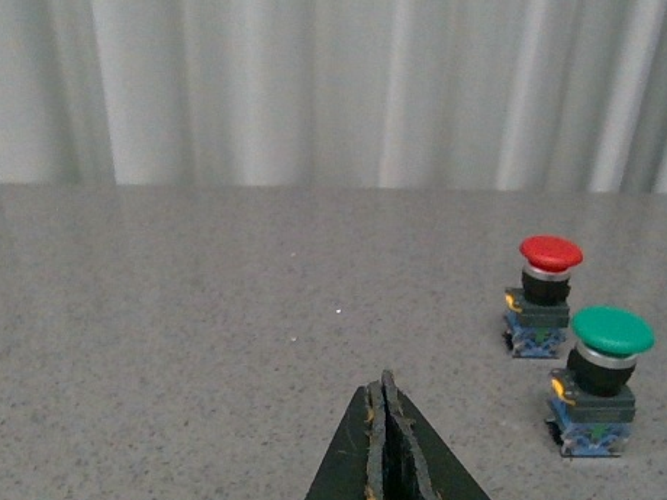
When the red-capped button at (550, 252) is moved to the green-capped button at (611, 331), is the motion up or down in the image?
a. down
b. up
a
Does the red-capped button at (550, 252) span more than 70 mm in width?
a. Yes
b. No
b
